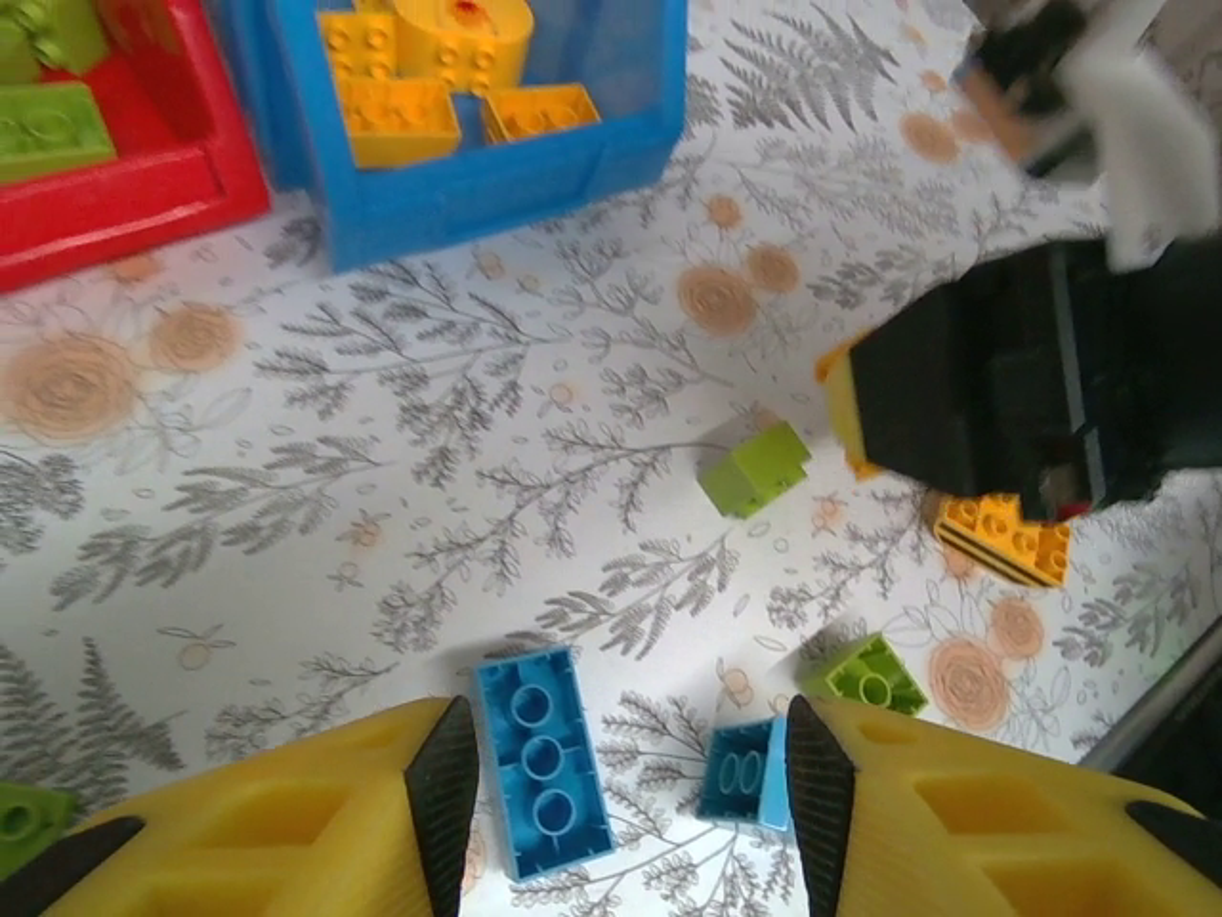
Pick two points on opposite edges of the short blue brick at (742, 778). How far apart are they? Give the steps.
Real size ≈ 3.1 cm
Opposite edges: (742, 725), (742, 822)
Apparent size = 822 − 725 = 97 px
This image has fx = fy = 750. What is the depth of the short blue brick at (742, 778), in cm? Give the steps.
Distance = focal length × real size ÷ apparent size = 750 × 3.1 ÷ 97 = 24.0 cm
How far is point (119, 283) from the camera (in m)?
0.271
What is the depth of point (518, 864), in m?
0.218
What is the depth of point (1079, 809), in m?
0.062
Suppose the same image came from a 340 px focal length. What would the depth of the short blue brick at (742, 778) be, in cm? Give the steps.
Distance = focal length × real size ÷ apparent size = 340 × 3.1 ÷ 97 = 10.9 cm
